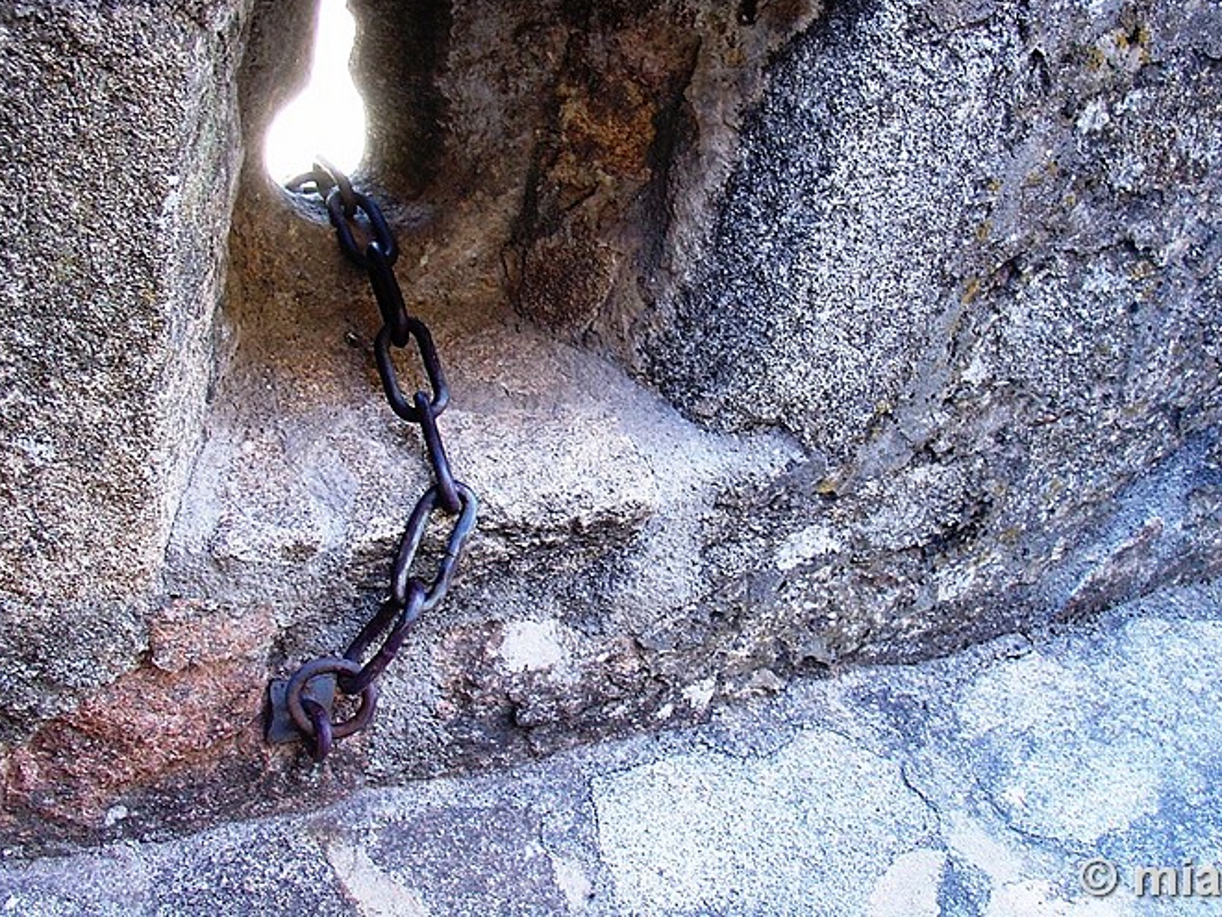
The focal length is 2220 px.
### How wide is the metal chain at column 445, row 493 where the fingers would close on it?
5 centimeters.

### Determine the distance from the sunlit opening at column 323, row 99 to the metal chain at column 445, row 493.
68 centimeters.

